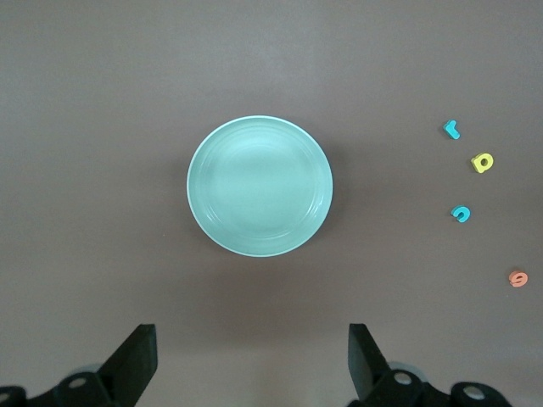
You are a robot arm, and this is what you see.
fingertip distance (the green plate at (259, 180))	12.3 inches.
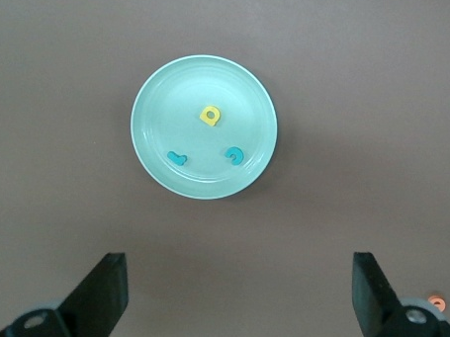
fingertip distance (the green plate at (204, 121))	14.9 inches.
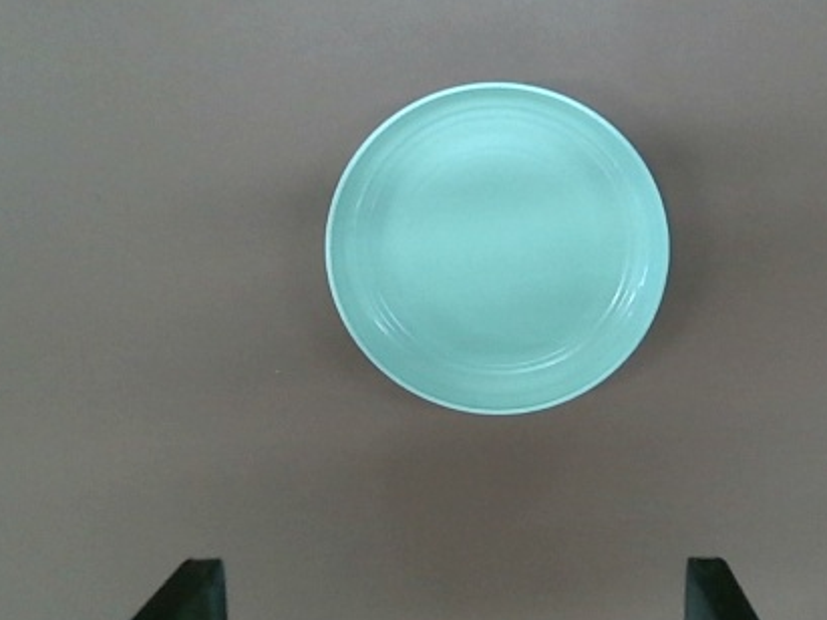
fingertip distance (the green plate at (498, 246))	12.3 inches.
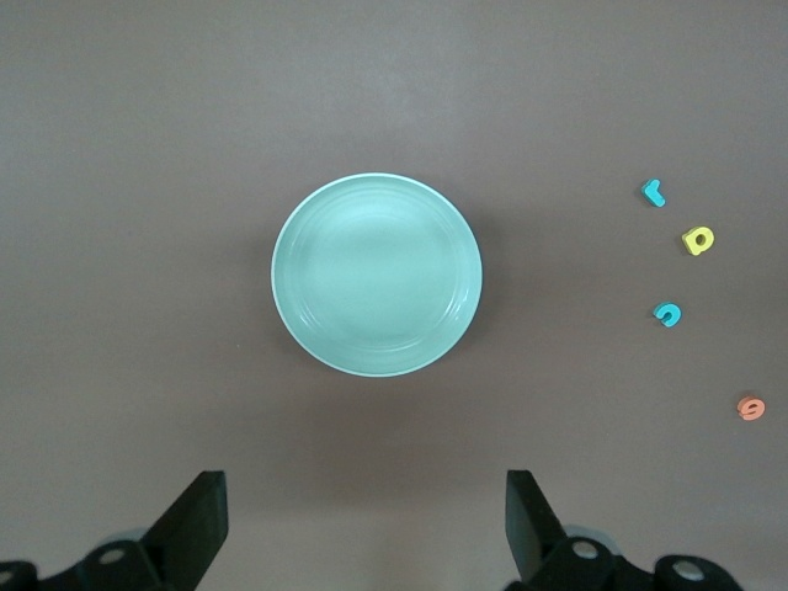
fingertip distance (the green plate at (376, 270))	12.3 inches.
